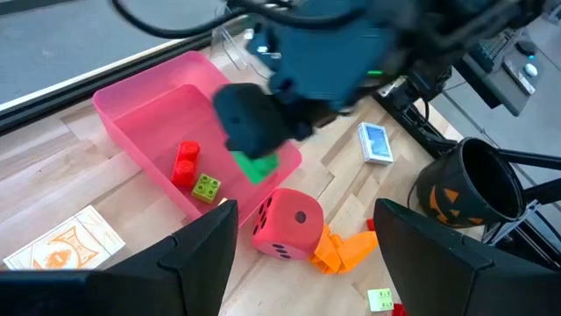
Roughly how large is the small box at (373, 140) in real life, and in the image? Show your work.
Actual span ~ 9.6 cm
Edge pixels: (370, 123), (379, 164)
Span in the image = sqrt((379 - 370)**2 + (164 - 123)**2) = 42 px
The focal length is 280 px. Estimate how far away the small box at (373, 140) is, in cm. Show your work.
Distance = focal length * actual span / span in the image = 280 * 9.6 / 42 = 64.0 cm
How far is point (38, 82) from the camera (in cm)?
120.5
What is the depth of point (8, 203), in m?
0.328
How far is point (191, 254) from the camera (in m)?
0.065
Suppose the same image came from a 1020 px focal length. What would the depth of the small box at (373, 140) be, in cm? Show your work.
Distance = focal length * actual span / span in the image = 1020 * 9.6 / 42 = 233.1 cm
